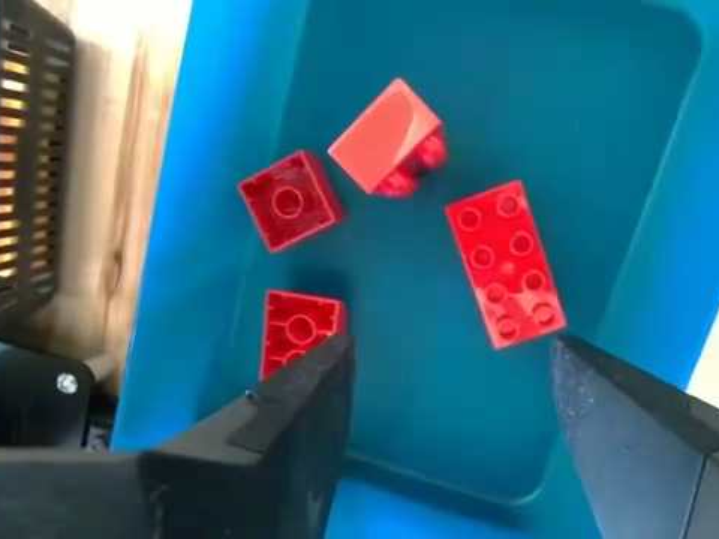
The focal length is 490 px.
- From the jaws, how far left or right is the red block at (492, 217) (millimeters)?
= 18 right
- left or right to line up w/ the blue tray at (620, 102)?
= right
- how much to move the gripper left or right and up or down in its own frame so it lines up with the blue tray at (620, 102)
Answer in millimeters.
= 76 right, 54 up
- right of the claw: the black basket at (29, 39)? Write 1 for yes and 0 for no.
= 0
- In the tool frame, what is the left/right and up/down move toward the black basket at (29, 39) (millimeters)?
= 163 left, 78 up
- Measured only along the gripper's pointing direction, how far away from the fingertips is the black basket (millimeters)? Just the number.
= 111
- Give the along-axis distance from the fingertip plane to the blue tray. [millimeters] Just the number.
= 121
